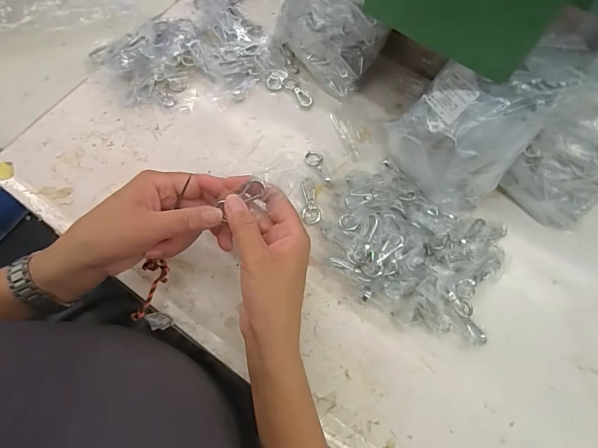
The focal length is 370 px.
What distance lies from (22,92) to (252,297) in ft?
1.46

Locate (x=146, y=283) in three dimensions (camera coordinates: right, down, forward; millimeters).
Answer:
(-172, 67, 408)

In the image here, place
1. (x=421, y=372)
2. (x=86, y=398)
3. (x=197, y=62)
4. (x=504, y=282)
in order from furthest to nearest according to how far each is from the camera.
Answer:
(x=197, y=62), (x=504, y=282), (x=421, y=372), (x=86, y=398)

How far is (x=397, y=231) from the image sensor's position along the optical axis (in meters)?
0.41

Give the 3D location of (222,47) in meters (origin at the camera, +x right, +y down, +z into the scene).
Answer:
(-0.111, -0.257, 0.531)

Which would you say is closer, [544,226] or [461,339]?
[461,339]

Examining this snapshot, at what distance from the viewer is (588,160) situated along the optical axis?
39.6 centimetres

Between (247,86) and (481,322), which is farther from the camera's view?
(247,86)

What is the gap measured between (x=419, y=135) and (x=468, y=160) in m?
0.06

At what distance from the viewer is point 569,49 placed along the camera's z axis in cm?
36.4

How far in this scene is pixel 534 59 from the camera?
14.37 inches

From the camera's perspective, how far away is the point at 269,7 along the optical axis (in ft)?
1.95

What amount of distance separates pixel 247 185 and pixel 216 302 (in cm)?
14.5

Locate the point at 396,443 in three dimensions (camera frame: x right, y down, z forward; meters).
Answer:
(0.097, 0.220, 0.372)

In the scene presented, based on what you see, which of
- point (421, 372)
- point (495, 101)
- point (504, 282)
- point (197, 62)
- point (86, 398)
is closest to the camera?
point (86, 398)

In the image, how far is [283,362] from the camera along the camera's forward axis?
30.2 centimetres

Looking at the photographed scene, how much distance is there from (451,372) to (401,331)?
0.215ft

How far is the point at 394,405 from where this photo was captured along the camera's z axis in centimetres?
38.6

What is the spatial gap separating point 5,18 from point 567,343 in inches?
32.11

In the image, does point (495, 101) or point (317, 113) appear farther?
point (317, 113)

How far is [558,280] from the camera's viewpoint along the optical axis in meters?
0.45

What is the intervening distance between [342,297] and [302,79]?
1.035 feet

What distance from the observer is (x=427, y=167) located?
0.42m
